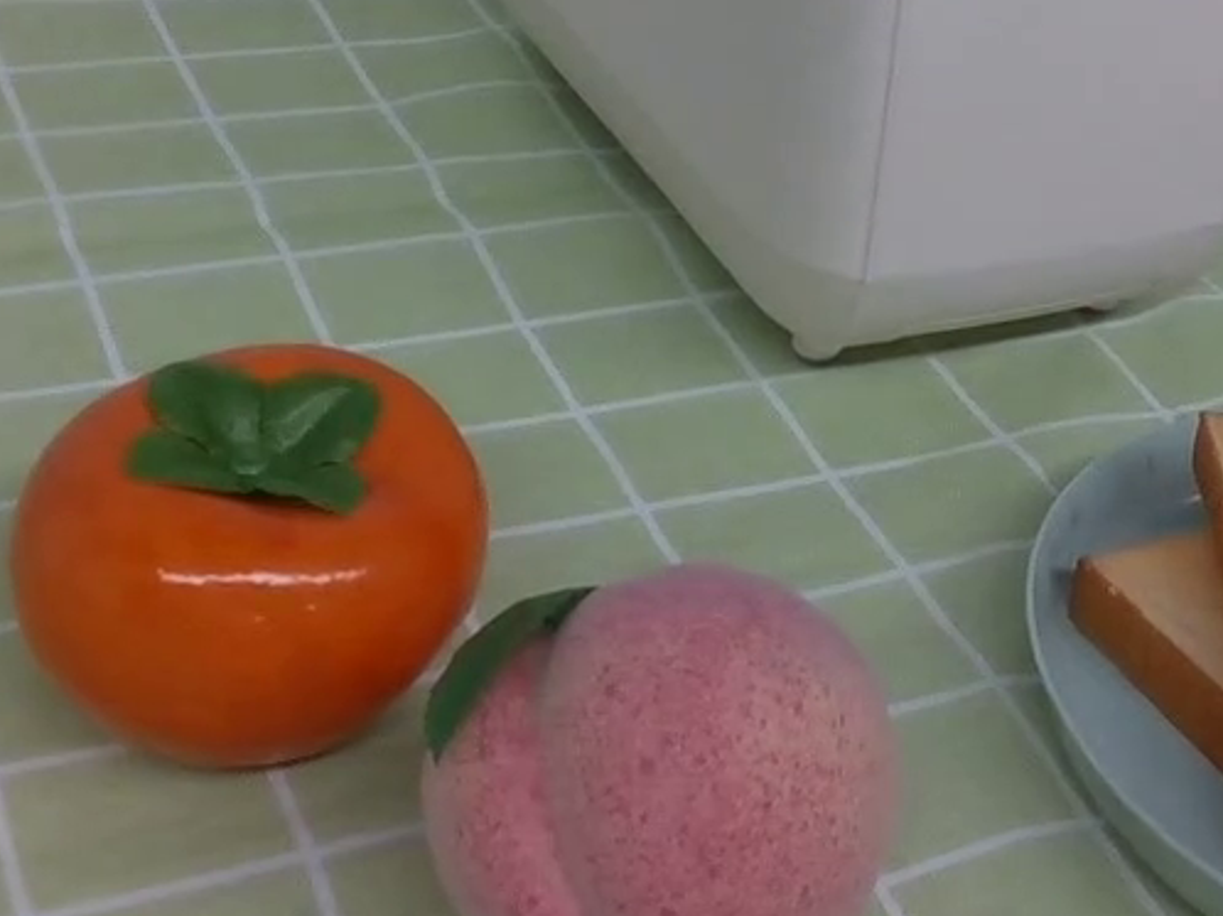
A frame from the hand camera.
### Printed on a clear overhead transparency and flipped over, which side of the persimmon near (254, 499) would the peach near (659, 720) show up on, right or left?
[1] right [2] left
2

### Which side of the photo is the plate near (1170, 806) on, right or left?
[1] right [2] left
1

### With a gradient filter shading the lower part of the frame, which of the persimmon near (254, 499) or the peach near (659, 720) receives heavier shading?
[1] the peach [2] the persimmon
1

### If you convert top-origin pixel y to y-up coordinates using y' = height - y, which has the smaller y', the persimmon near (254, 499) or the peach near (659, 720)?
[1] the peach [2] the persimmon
1

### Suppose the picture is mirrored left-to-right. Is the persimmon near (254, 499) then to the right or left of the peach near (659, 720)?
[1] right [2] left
1

